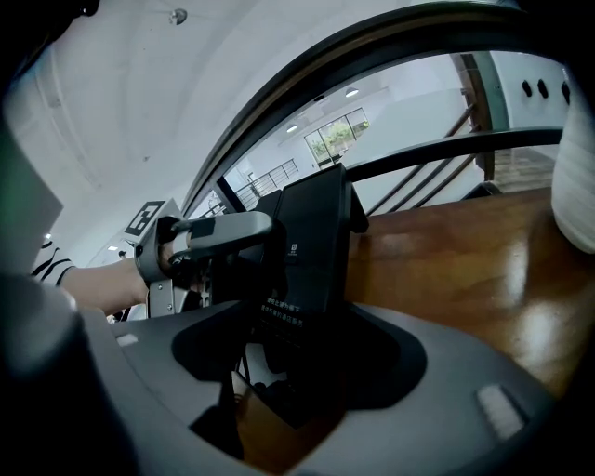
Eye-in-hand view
> Hey, which is nearer the camera, pixel x=355, y=151 or pixel x=409, y=242?
Options: pixel x=355, y=151 | pixel x=409, y=242
pixel x=409, y=242
> Calculate the distance from pixel x=350, y=124 to pixel x=239, y=158.
Options: 120.6cm | 363.2cm | 630.2cm | 209.3cm
630.2cm
> Determine whether pixel x=239, y=158 or pixel x=294, y=300 is closer to the camera.
Options: pixel x=239, y=158 | pixel x=294, y=300
pixel x=294, y=300
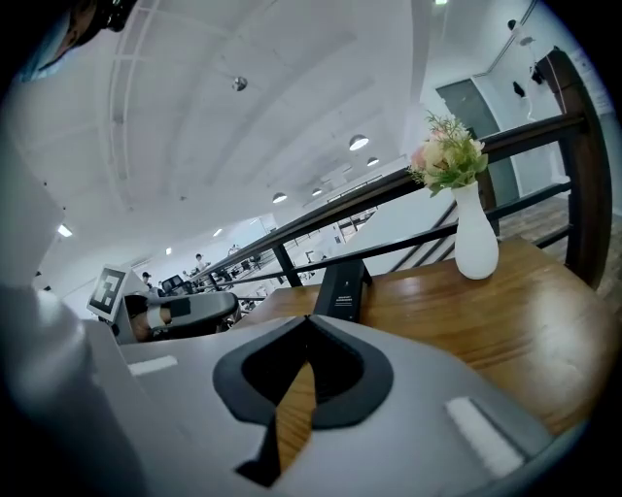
> Hey, which is nearer the camera, pixel x=351, y=185 or pixel x=283, y=255?
Options: pixel x=351, y=185 | pixel x=283, y=255
pixel x=283, y=255
> Calculate the distance from pixel x=415, y=323 to pixel x=351, y=185.
Options: 689.6cm | 1441.1cm | 3011.8cm
689.6cm
> Determine whether pixel x=415, y=323 or pixel x=219, y=136 is closer to the camera.
Options: pixel x=415, y=323 | pixel x=219, y=136
pixel x=415, y=323
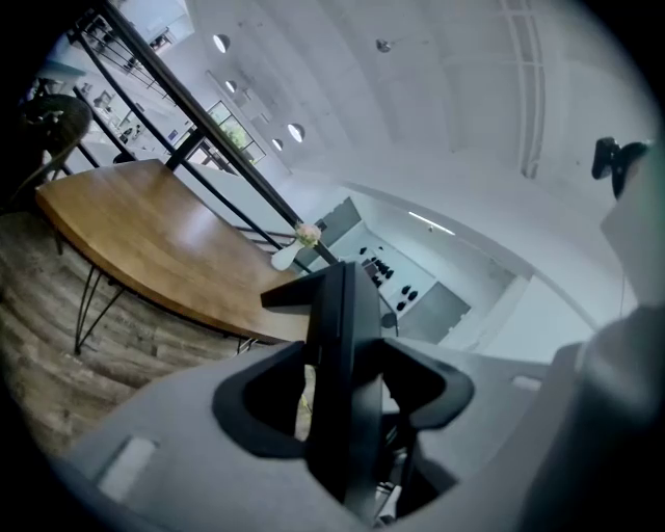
> Hey, which is nearer the camera, pixel x=405, y=236 or pixel x=345, y=352?
Options: pixel x=405, y=236 | pixel x=345, y=352
pixel x=345, y=352
> Calculate the distance from pixel x=423, y=333 to pixel x=345, y=352.
Options: 695.5cm | 217.8cm | 389.2cm | 1242.8cm
389.2cm
> Determine whether pixel x=456, y=193 or pixel x=262, y=142 is closer to the camera.
Options: pixel x=262, y=142 | pixel x=456, y=193
pixel x=456, y=193
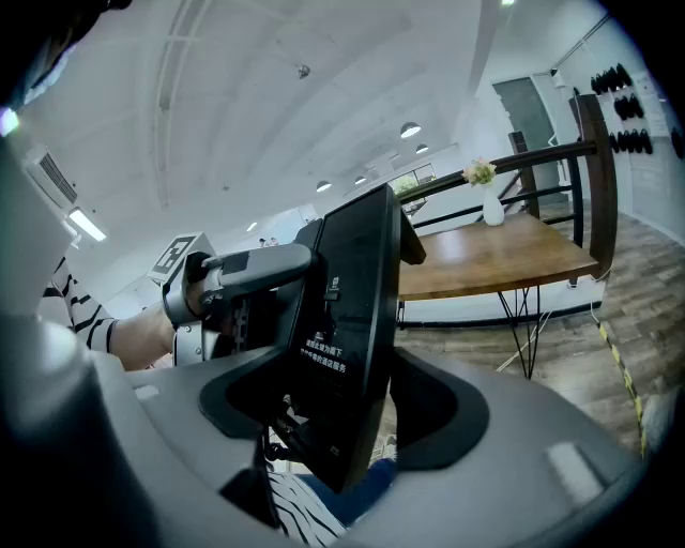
> Hey, which is nearer the camera, pixel x=330, y=264 or pixel x=371, y=156?
Options: pixel x=371, y=156 | pixel x=330, y=264
pixel x=330, y=264
> Calculate the distance from pixel x=341, y=133 to pixel x=381, y=143.
Options: 152.2cm | 276.0cm
152.2cm
> Determine whether pixel x=341, y=133 or pixel x=381, y=143 is closer to the camera.
Options: pixel x=381, y=143 | pixel x=341, y=133
pixel x=341, y=133
